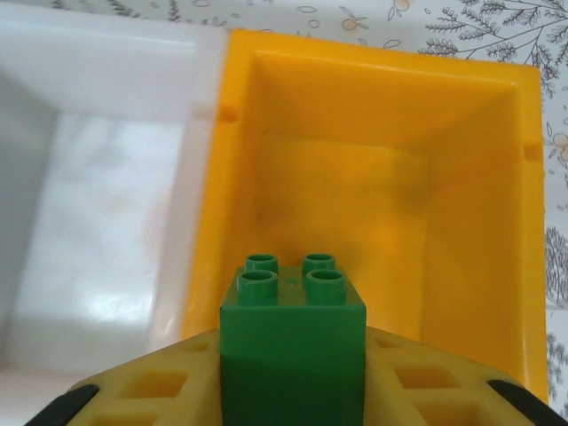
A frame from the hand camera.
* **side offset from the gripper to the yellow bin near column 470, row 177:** right 8.4 centimeters
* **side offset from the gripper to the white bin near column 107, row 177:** left 10.3 centimeters
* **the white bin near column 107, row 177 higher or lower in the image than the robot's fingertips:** higher
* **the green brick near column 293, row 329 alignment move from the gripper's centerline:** right 0.0 centimeters, then up 1.8 centimeters
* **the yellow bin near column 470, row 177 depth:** 15.8 centimeters
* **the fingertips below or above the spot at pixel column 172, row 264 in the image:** below
